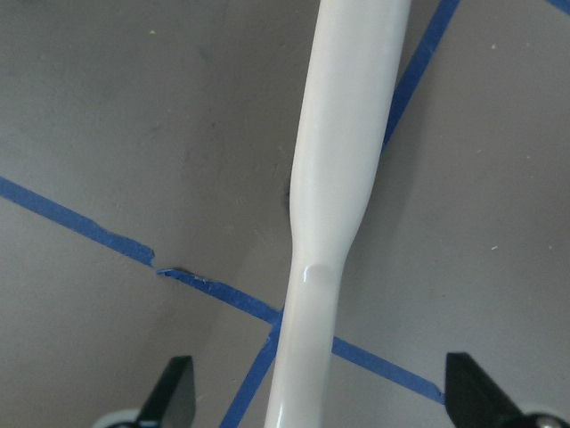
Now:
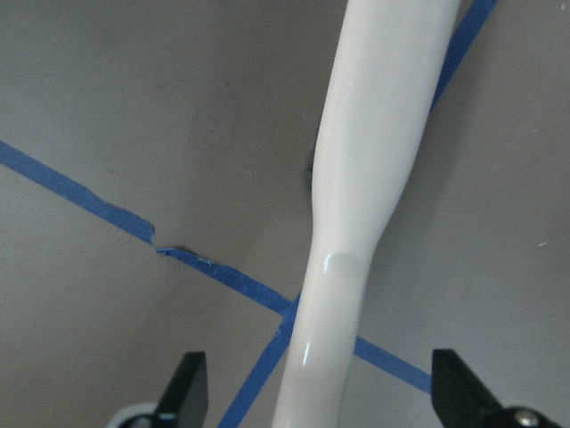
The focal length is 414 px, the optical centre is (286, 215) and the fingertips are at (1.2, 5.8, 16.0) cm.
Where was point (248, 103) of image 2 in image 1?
[232, 140]
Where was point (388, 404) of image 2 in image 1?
[370, 398]
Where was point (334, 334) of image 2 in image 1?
[314, 336]
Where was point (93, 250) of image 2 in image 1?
[99, 275]
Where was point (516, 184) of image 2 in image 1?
[467, 197]
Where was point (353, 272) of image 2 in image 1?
[328, 281]
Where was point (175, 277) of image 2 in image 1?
[173, 295]
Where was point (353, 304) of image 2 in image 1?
[329, 309]
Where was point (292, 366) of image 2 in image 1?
[279, 367]
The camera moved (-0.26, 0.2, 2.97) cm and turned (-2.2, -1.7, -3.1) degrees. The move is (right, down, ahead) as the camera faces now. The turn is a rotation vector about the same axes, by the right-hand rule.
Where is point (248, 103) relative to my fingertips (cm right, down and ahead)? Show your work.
Match in image 1: (232, 140)
Lens distortion: small
With the camera's turn undone = (232, 140) rotated by (2.2, 1.7, 3.1) degrees = (249, 121)
Disparity in y = 121 - 103 = 18 px
Pixels from centre = 121 - 215 = -94 px
Depth = (focal length × move down - pixels from centre × move ahead) / disparity = (414 × 0.2 - (-94) × 2.97) / 18 = (82.8 - (-279.18)) / 18 = 361.98 / 18 = 20.1 cm
Right of the camera = (x - centre x) × depth / focal length = (248 - 286) × 20.1 / 414 = -1.8 cm
Down from the camera = (y - centre y) × depth / focal length = (103 - 215) × 20.1 / 414 = -5.4 cm
From the fingertips = (right, down, depth) - fingertips = (-1.8, -5.4, 20.1) - (1.2, 5.8, 16.0) = (-3.0, -11.2, 4.1) cm
Between the fingers? no
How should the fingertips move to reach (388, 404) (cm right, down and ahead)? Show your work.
Match in image 1: (370, 398)
Lens distortion: small
With the camera's turn undone = (370, 398) rotated by (2.2, 1.7, 3.1) degrees = (372, 385)
Disparity in y = 385 - 404 = -19 px
Pixels from centre = 385 - 215 = 170 px
Depth = (focal length × move down - pixels from centre × move ahead) / disparity = (414 × 0.2 - 170 × 2.97) / (-19) = (82.8 - 504.9) / (-19) = -422.1 / (-19) = 22.2 cm
Right of the camera = (x - centre x) × depth / focal length = (388 - 286) × 22.2 / 414 = 5.5 cm
Down from the camera = (y - centre y) × depth / focal length = (404 - 215) × 22.2 / 414 = 10.1 cm
From the fingertips = (right, down, depth) - fingertips = (5.5, 10.1, 22.2) - (1.2, 5.8, 16.0) = (4.3, 4.3, 6.2) cm
Between the fingers? no
